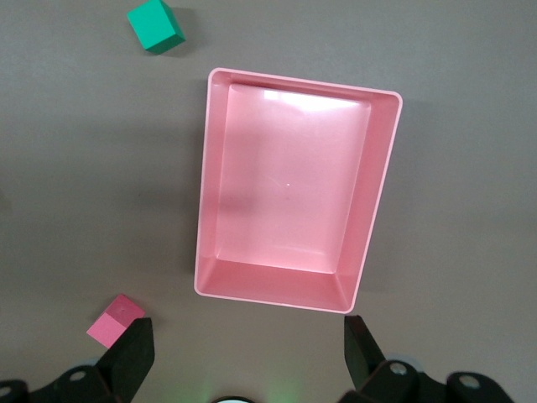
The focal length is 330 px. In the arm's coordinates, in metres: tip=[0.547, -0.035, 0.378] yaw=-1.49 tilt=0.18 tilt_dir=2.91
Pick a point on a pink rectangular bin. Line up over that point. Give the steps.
Pink rectangular bin: at (297, 150)
Where the gripper would land: (274, 172)
Error right in the picture ≈ 0.038 m
Error up in the picture ≈ 0.035 m
Picture right, in the arm's axes = (cos(yaw), sin(yaw)) = (cos(-1.49), sin(-1.49)) = (0.081, -0.997)
Picture up, in the arm's axes = (-sin(yaw), cos(yaw)) = (0.997, 0.081)
Move = error right × picture right + error up × picture up = 0.038 × (0.081, -0.997) + 0.035 × (0.997, 0.081) = (0.038, -0.035) m
Goal = tip + move = (0.547, -0.035) + (0.038, -0.035) = (0.585, -0.070) m
Distance to move = √(0.038² + (-0.035)²) = 0.052 m
Lined up before the move (within 0.02 m)? 0.052 ≥ 0.02, so no
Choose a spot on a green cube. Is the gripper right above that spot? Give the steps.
Green cube: at (153, 23)
Where the gripper would land: (274, 172)
Error right in the picture ≈ -0.155 m
Error up in the picture ≈ 0.214 m
Picture right, in the arm's axes = (cos(yaw), sin(yaw)) = (cos(-1.49), sin(-1.49)) = (0.081, -0.997)
Picture up, in the arm's axes = (-sin(yaw), cos(yaw)) = (0.997, 0.081)
Move = error right × picture right + error up × picture up = -0.155 × (0.081, -0.997) + 0.214 × (0.997, 0.081) = (0.201, 0.172) m
Goal = tip + move = (0.547, -0.035) + (0.201, 0.172) = (0.748, 0.137) m
Distance to move = √(0.201² + 0.172²) = 0.265 m
Lined up (within 0.02 m)? 0.265 ≥ 0.02, so no
